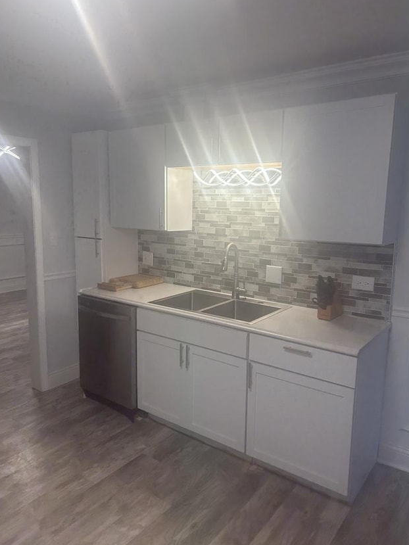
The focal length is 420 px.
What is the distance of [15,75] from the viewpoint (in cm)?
264

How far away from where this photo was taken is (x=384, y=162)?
2.10 m

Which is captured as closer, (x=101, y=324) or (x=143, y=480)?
(x=143, y=480)

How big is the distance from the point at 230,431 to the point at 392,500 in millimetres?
929

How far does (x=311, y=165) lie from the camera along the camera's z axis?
2316 mm

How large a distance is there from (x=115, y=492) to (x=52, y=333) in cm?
160

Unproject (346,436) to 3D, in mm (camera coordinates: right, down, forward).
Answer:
(703, 815, 2078)

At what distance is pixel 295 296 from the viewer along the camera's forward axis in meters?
2.79

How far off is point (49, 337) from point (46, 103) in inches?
72.8

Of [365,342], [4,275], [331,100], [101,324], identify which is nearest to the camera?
[365,342]

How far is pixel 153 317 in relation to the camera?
278 cm

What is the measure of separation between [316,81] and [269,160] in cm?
60

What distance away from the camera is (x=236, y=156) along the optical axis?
2562 mm

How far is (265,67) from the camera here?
8.16 feet

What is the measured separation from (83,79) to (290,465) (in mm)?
2639

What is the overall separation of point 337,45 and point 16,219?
630cm

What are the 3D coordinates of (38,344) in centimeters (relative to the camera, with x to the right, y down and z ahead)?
(-135, 59, 341)

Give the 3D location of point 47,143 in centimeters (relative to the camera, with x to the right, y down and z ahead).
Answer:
(-123, -101, 328)

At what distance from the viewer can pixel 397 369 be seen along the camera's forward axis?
8.06 feet

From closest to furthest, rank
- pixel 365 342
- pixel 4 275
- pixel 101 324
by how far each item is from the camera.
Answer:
1. pixel 365 342
2. pixel 101 324
3. pixel 4 275

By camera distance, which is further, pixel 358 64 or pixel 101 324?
pixel 101 324

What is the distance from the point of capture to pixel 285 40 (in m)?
2.09

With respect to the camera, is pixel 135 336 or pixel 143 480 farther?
pixel 135 336
